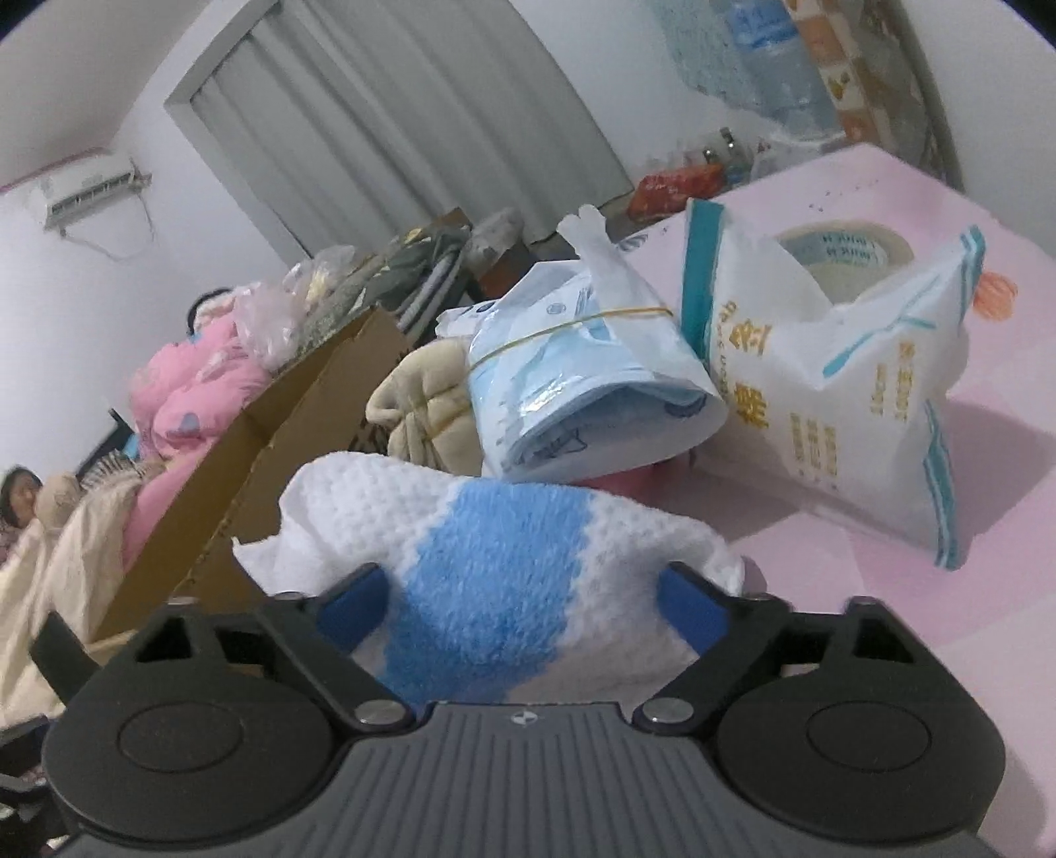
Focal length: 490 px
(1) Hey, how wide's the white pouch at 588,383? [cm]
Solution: 8.5 centimetres.
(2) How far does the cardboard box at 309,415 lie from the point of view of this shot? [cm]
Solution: 27.5 centimetres.
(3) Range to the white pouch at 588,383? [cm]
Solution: 16.2 centimetres.
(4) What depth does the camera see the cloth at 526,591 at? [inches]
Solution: 5.4 inches.
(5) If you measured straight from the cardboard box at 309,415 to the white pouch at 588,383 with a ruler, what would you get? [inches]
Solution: 7.4 inches.
